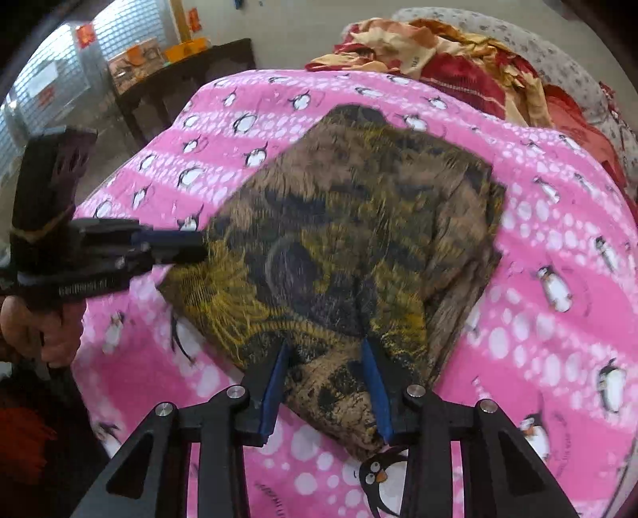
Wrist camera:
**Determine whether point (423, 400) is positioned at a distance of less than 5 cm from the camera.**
no

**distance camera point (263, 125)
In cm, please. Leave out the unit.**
32.3

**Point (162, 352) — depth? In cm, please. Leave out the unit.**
16.9

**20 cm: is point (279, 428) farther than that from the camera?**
no

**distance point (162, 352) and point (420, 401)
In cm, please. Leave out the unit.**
19.4

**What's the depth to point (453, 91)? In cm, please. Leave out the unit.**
46.2

